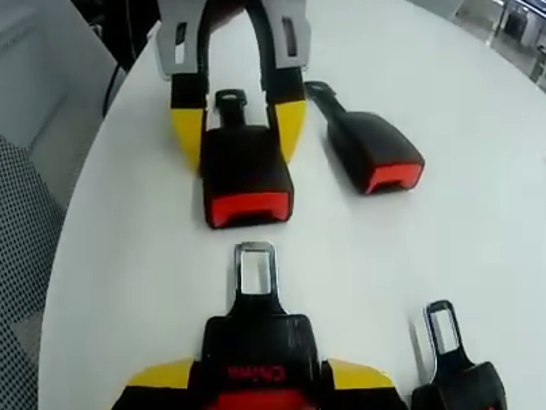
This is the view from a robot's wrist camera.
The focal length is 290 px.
Estimate the camera's range to point (401, 242). Answer in centimetres.
17.5 centimetres
What depth does the camera see point (117, 372) at in centimetres?
10.8 centimetres
How far does point (208, 266) lie from the point of view of this shot in centimetres?
15.2 centimetres
Measure point (208, 266) to point (69, 285), straight line. Answer in centimetres.
8.8 centimetres
How far off is point (69, 285) from whoever took this picture in centimetres?
13.4 centimetres
Can you tell how far point (146, 115) is from the camera in centimetres?
24.7 centimetres
From the camera, how far is point (97, 362) in centimetres?
10.9 centimetres
